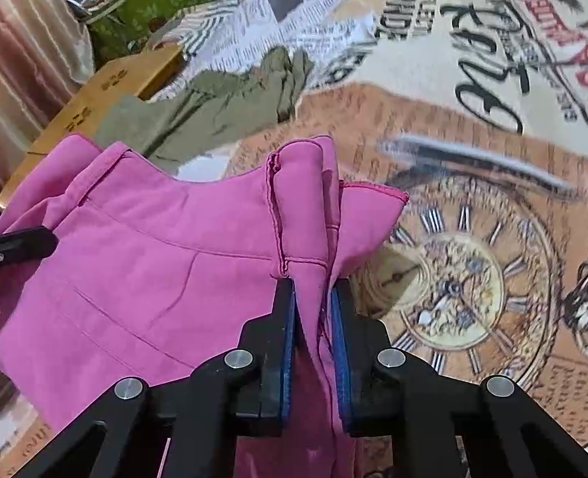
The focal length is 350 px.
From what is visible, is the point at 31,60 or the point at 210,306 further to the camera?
the point at 31,60

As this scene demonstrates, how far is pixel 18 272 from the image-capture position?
171mm

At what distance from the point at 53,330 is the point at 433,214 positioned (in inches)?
8.50

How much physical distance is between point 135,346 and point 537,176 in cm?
23.4

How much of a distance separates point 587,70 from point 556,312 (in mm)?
242

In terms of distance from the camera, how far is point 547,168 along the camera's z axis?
0.578 feet

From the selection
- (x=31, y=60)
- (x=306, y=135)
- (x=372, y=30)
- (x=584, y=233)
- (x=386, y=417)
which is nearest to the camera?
(x=386, y=417)

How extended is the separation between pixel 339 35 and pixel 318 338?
0.431 m

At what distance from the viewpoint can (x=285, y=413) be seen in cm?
6.9

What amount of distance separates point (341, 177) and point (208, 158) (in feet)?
0.332

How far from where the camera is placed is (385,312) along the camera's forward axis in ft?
0.552

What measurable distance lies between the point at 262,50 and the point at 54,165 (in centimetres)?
37.2

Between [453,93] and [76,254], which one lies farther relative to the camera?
[453,93]

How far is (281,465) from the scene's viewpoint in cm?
9.7

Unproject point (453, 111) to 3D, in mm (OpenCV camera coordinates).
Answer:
(115, -90, 223)

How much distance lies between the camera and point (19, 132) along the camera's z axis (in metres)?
1.172

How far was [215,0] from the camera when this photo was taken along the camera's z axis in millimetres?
1432

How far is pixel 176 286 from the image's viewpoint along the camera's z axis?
15.2cm

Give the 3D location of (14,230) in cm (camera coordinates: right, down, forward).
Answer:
(-17.5, 0.0, 16.9)

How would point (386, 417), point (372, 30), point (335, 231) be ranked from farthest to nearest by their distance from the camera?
1. point (372, 30)
2. point (335, 231)
3. point (386, 417)

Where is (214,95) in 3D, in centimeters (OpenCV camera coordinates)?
(-10.3, -18.0, 41.4)

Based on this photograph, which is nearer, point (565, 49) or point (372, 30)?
point (565, 49)

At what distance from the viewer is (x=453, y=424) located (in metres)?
0.064
